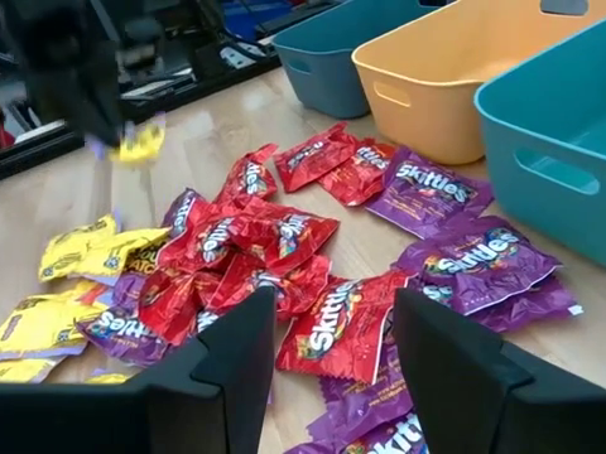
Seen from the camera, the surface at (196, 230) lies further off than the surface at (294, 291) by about 71 mm.
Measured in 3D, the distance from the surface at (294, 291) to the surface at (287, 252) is 37 mm.
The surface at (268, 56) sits 626 mm from the camera.
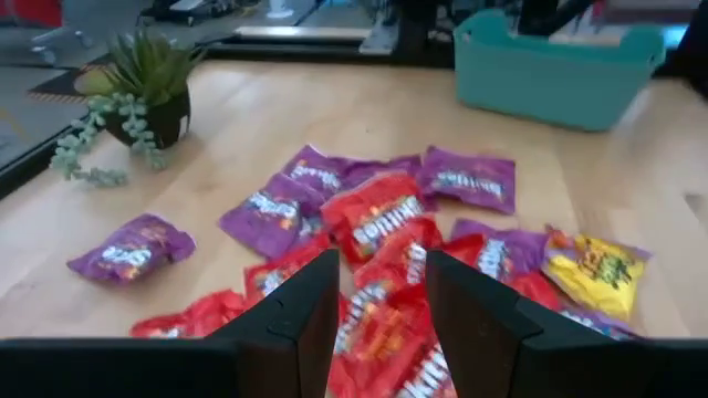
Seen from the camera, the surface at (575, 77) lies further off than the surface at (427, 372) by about 172 mm.
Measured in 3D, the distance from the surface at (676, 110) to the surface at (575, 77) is 170 mm.
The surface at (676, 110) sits 419 mm from the camera.
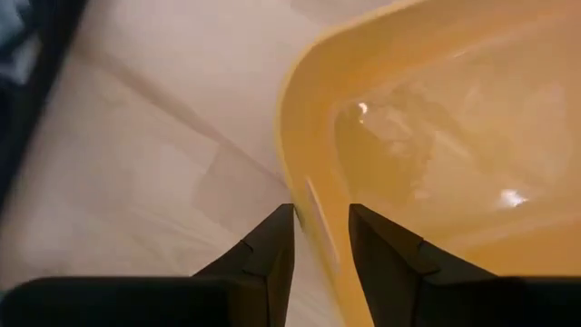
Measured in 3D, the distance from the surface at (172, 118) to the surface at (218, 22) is 68 mm.
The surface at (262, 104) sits 184 mm from the camera.
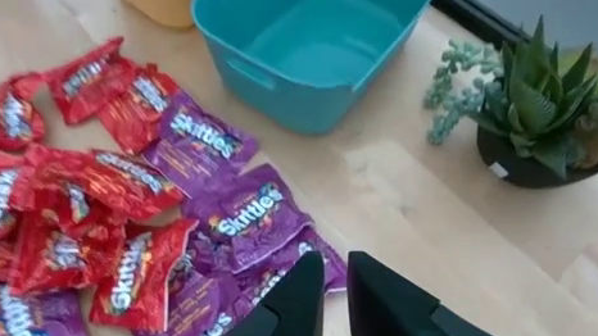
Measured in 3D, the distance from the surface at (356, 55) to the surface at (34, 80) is 284 mm.
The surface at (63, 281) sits 263 mm from the camera.
